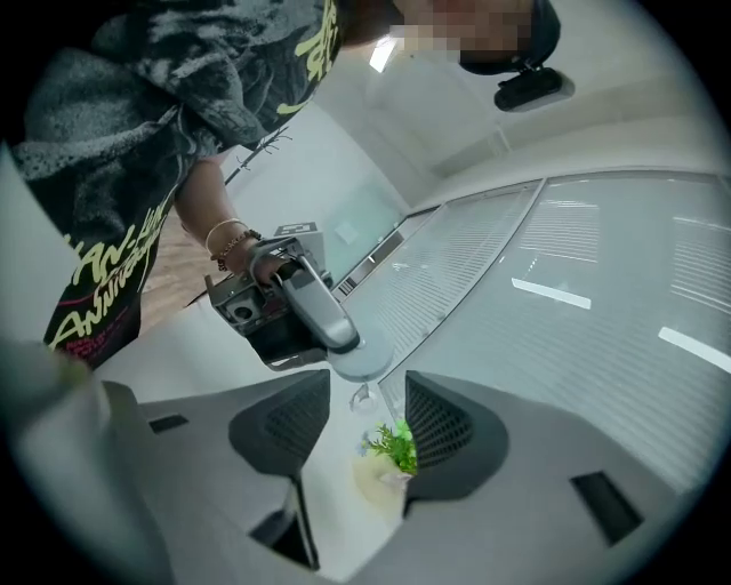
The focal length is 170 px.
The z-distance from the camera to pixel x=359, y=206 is 228.3 cm.
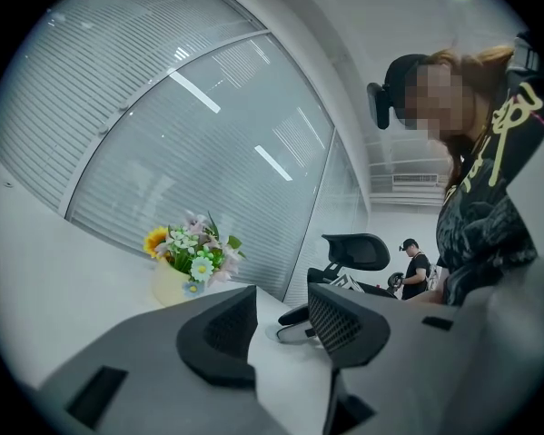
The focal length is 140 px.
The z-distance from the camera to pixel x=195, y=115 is 41.2 cm.
